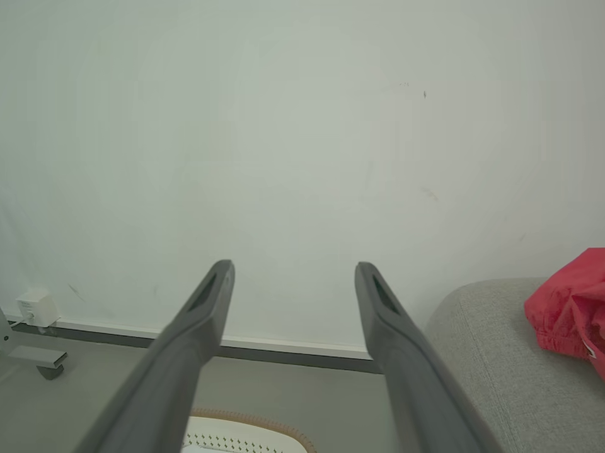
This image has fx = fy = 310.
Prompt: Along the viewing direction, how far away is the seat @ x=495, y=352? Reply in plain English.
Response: From the lens, the seat @ x=495, y=352 is about 0.320 m away.

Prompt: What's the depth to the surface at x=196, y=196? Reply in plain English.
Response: In camera coordinates, the surface at x=196, y=196 has a depth of 0.640 m.

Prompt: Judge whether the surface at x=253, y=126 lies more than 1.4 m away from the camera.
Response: No.

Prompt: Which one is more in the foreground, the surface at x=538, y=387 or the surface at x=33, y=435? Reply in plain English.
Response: Of the surface at x=33, y=435 and the surface at x=538, y=387, the one nearer the lens is the surface at x=538, y=387.

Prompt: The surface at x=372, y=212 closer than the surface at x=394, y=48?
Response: No.

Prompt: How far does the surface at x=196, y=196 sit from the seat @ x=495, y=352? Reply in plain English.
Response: Straight-line distance, the seat @ x=495, y=352 to the surface at x=196, y=196: 0.571 m.

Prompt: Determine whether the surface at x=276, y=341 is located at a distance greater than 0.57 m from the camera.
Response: Yes.

